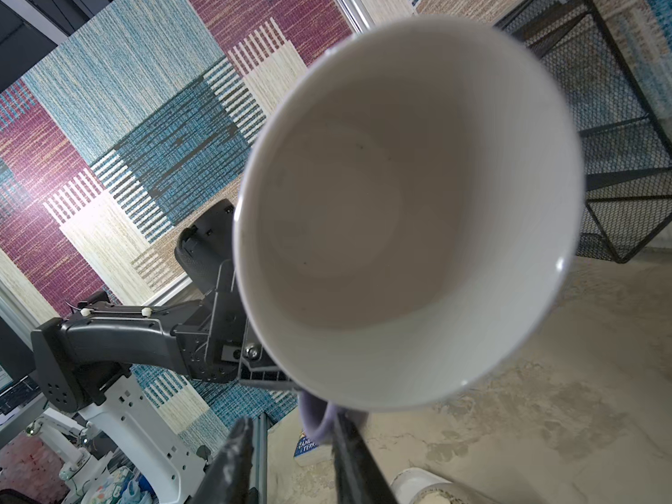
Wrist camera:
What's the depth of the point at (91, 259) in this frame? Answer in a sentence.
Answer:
The camera is 0.649 meters from the point at (91, 259).
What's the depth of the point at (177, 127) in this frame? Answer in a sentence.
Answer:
The camera is 0.663 meters from the point at (177, 127).
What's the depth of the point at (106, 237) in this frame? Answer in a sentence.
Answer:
The camera is 0.652 meters from the point at (106, 237).
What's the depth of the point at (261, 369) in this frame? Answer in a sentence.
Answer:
The camera is 0.160 meters from the point at (261, 369).
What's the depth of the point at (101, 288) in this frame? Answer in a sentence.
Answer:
The camera is 0.661 meters from the point at (101, 288).
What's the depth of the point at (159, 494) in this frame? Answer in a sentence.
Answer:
The camera is 0.405 meters from the point at (159, 494).
